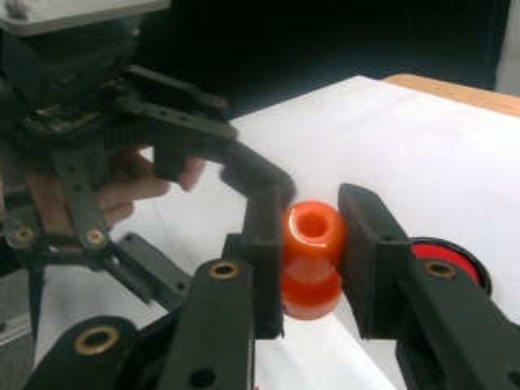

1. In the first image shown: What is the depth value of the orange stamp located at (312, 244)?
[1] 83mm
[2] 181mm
1
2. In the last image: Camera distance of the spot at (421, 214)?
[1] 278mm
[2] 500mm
1
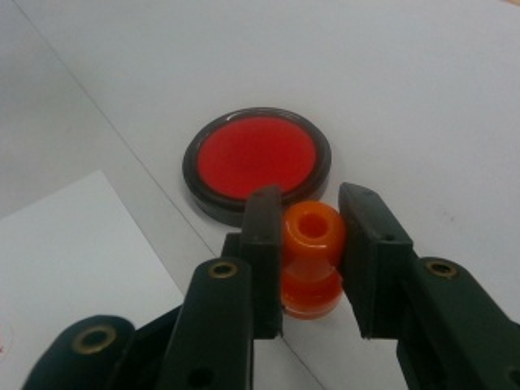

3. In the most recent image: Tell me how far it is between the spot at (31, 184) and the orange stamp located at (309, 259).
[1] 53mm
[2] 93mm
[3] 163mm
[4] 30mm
3
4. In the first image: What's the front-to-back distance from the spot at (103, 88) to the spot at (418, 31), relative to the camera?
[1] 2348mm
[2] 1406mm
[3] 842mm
3
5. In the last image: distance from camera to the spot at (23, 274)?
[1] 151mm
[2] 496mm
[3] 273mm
1
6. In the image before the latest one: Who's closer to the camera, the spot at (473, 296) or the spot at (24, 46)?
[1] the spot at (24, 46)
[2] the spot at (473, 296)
2
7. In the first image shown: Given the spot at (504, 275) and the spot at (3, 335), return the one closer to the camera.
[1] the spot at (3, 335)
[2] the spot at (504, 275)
2
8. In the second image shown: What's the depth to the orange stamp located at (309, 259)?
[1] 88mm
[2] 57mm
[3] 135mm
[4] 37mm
1
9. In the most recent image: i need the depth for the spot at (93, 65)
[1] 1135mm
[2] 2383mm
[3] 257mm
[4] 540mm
3
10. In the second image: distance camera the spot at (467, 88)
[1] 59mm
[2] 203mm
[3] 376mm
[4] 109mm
2
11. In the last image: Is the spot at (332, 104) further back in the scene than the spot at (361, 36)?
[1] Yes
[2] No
2
